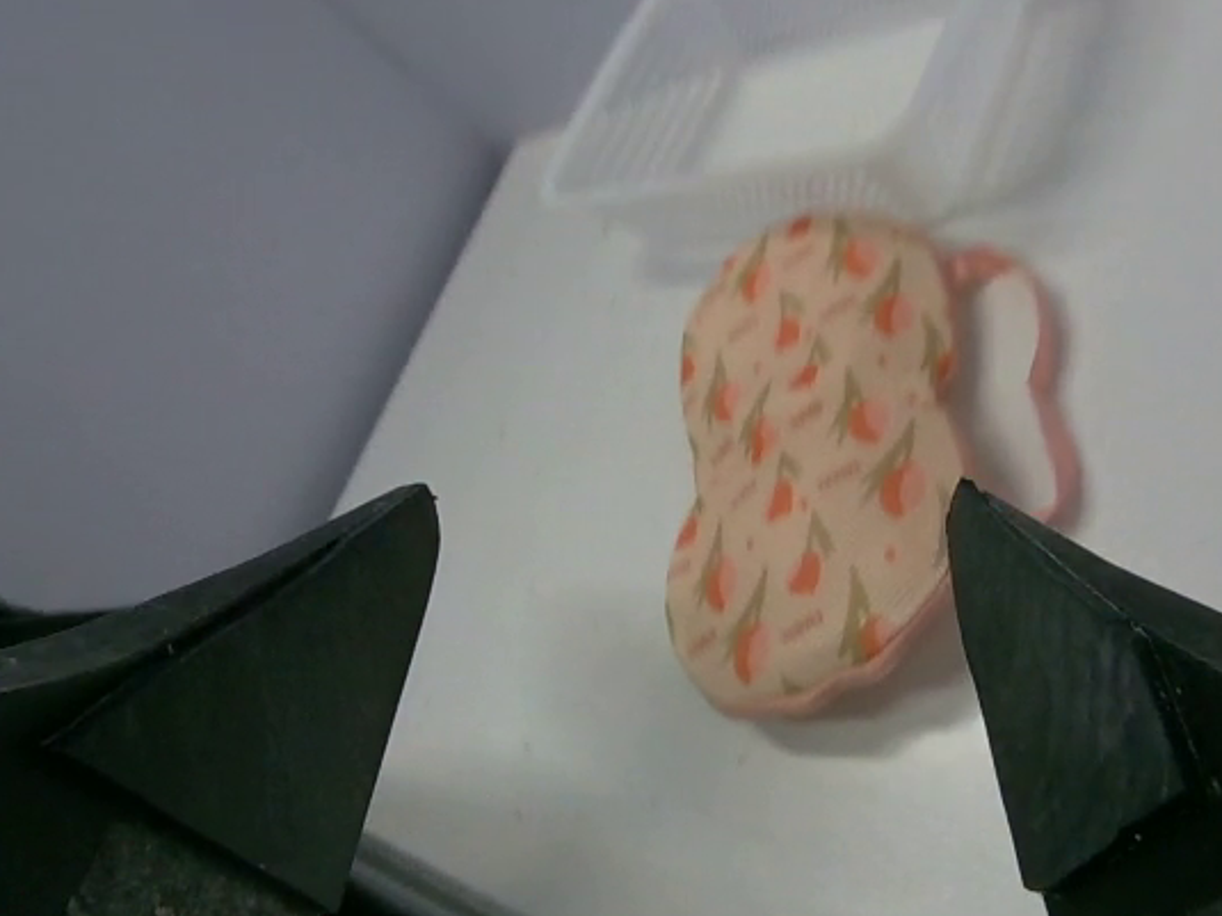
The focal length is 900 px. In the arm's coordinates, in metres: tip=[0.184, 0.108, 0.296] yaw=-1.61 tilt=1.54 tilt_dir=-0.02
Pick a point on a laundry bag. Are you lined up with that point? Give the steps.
Laundry bag: at (816, 448)
Where the gripper would land if lowered straight down: (1172, 831)
Offset right in the picture ≈ -0.108 m
Offset up in the picture ≈ 0.185 m
Picture right, in the arm's axes = (cos(yaw), sin(yaw)) = (cos(-1.61), sin(-1.61)) = (-0.039, -0.999)
Picture up, in the arm's axes = (-sin(yaw), cos(yaw)) = (0.999, -0.039)
Move = offset right × picture right + offset up × picture up = -0.108 × (-0.039, -0.999) + 0.185 × (0.999, -0.039) = (0.189, 0.101) m
New position = tip + move = (0.184, 0.108) + (0.189, 0.101) = (0.373, 0.209) m
Length of the move = √(0.189² + 0.101²) = 0.214 m
Lined up (within 0.02 m)? 0.214 ≥ 0.02, so no
